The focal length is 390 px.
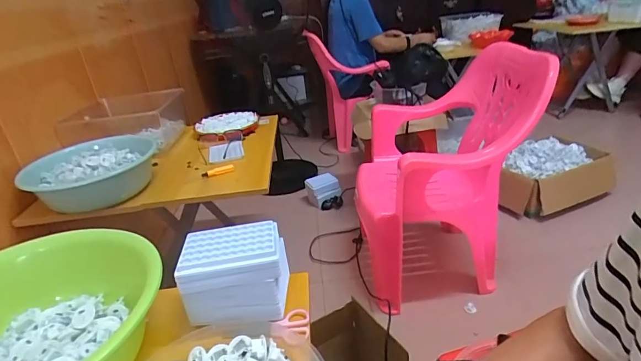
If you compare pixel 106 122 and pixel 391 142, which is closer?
pixel 106 122

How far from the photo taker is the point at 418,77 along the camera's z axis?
1490 mm

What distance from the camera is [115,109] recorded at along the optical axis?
1217 mm

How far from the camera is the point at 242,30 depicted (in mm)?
1632

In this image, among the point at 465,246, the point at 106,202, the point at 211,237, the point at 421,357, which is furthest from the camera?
the point at 465,246

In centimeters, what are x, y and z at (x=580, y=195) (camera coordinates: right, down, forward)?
(100.8, 5.9, 152.0)

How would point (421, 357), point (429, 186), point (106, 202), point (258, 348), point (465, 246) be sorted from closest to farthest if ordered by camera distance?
point (258, 348) → point (106, 202) → point (429, 186) → point (421, 357) → point (465, 246)

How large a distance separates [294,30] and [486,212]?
1.381m

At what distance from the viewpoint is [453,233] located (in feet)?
4.721

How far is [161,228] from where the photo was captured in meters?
1.150

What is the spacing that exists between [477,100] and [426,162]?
0.497 m

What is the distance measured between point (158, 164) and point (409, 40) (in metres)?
1.546

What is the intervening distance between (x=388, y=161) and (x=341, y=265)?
400 mm

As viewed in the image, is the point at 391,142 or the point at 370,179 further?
the point at 391,142

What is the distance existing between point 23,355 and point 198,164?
24.11 inches

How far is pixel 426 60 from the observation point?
147.9 centimetres

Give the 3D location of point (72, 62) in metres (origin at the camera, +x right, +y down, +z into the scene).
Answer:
(-0.635, -0.303, 1.004)

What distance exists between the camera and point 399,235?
114.6 centimetres

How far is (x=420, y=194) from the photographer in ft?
3.332

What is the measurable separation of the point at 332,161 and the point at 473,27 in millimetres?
1095

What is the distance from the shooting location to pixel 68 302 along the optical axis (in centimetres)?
58.0

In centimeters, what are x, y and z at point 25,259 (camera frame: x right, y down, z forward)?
(-41.4, 11.0, 55.0)

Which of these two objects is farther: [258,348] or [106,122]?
[106,122]
